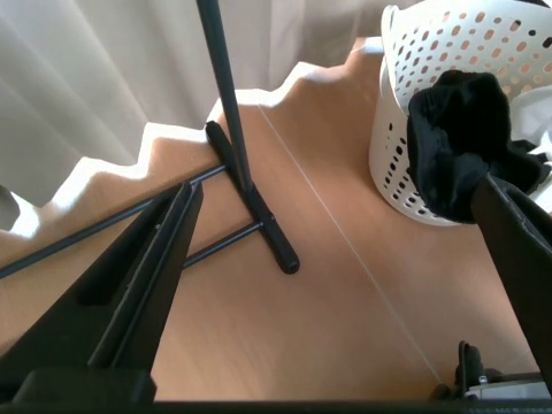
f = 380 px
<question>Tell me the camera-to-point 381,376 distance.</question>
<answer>71.2 cm</answer>
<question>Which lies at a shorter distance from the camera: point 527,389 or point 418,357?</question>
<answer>point 527,389</answer>
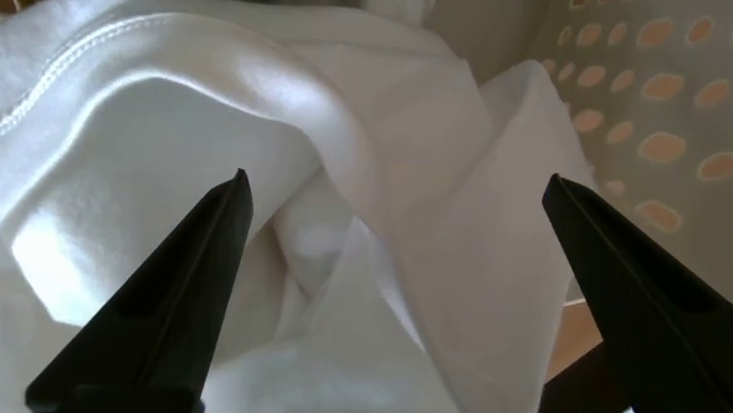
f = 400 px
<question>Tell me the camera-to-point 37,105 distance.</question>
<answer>11.8 cm</answer>
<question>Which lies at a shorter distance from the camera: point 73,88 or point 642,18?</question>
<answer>point 73,88</answer>
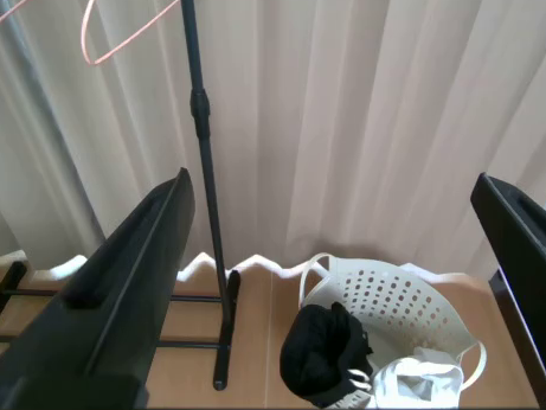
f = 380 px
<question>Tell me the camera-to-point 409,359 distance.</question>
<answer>85.1 cm</answer>
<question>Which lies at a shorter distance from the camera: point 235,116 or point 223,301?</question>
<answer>point 235,116</answer>
